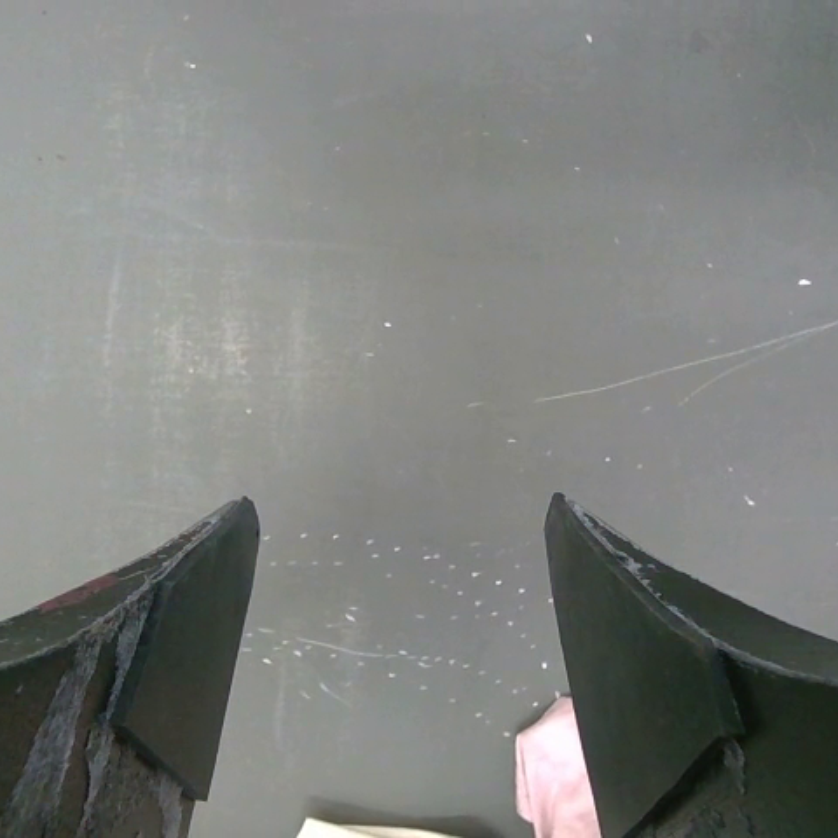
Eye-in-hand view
From the wrist camera view, how far is the red cloth seen at [552, 781] from the fingertips? (in millimeters) Roughly is fine.
=> 223 millimetres
